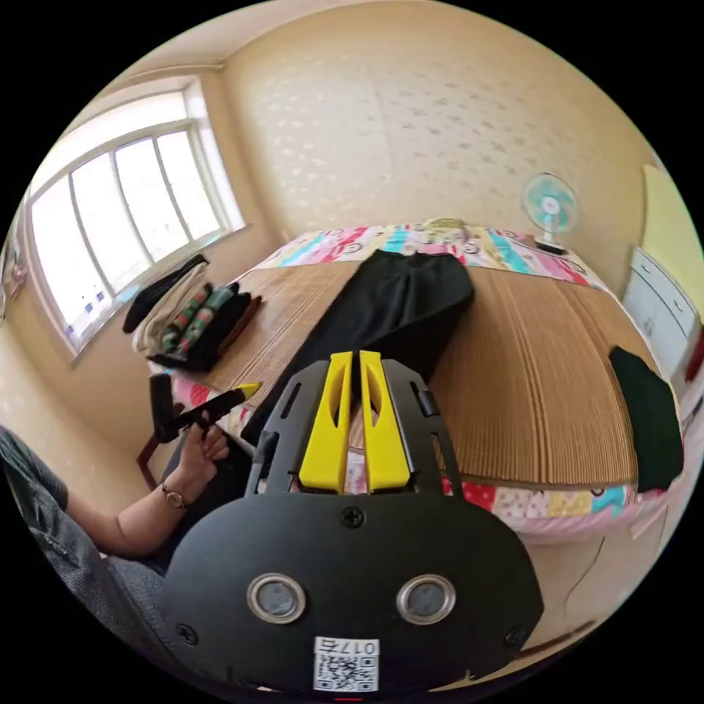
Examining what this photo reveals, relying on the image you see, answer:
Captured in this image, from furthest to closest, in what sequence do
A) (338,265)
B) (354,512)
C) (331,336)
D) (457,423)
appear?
1. (338,265)
2. (331,336)
3. (457,423)
4. (354,512)

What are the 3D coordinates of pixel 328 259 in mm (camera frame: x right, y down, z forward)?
(-143, -584, 1129)

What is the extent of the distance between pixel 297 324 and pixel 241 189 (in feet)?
6.638

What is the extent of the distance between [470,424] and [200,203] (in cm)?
257.8

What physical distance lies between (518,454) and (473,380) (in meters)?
0.190

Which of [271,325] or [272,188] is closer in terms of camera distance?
[271,325]

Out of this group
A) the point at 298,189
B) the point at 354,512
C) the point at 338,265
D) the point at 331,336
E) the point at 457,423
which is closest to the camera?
the point at 354,512

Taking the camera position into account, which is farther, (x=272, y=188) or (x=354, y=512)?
(x=272, y=188)

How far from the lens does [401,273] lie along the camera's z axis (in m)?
0.781

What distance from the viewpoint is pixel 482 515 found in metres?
0.041

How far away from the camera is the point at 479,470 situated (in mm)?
286

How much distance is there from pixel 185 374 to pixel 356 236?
142.0 centimetres

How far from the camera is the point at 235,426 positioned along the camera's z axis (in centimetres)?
45.3

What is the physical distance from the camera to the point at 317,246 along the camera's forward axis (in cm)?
141.8

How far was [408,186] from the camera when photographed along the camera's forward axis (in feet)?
3.972

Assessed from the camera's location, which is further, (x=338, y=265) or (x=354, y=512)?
(x=338, y=265)

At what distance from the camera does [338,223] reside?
1.681m

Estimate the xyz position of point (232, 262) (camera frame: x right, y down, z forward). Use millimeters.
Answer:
(-1173, -938, 1670)

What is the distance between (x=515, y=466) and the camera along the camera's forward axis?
0.267 m

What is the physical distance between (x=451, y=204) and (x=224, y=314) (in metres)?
1.653

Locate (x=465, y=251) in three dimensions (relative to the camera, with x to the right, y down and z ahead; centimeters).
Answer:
(59.6, -56.9, 90.3)

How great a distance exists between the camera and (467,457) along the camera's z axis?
1.015 ft

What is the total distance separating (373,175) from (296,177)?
0.766 m
